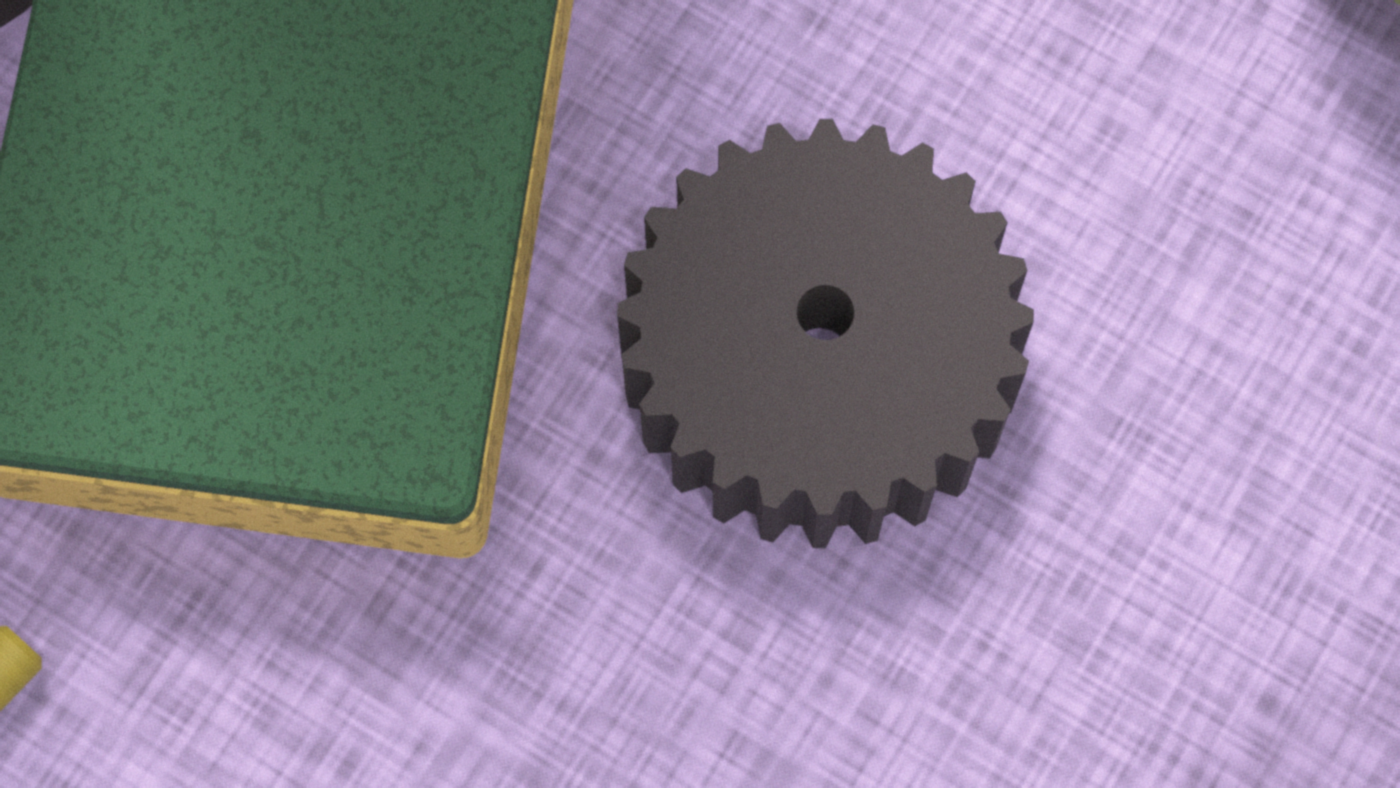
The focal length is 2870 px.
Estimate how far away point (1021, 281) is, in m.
0.375
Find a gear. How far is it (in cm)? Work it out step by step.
Position in the image: (845, 276)
Opposite edges: (621, 356), (1032, 309)
Size in pixels = √((1032 − 621)² + (356 − 309)²) = 414 px
Real size ≈ 5.3 cm
Depth = focal length × real size / size in pixels = 2870 × 5.3 / 414 = 36.7 cm
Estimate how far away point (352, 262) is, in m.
0.365
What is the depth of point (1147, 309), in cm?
39.0
